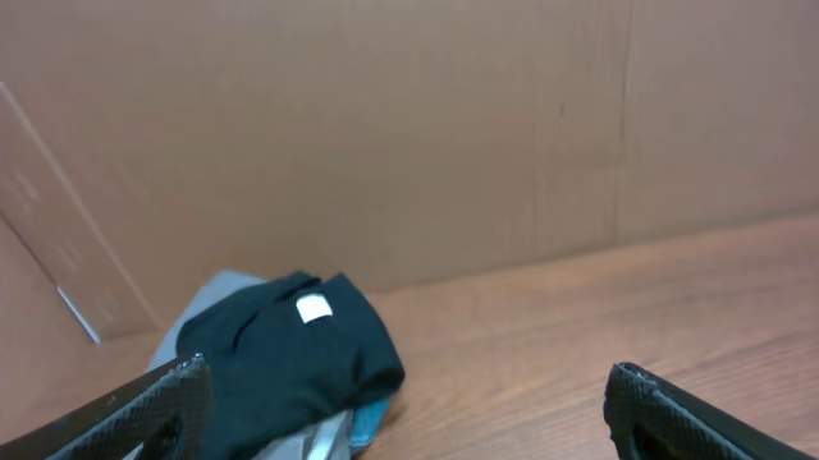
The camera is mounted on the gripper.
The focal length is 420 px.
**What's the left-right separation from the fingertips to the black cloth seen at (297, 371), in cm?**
left: 10.8 cm

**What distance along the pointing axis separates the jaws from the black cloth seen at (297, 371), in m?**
about 0.225 m

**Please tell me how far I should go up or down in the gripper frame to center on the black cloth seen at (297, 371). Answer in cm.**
down: 22.1 cm

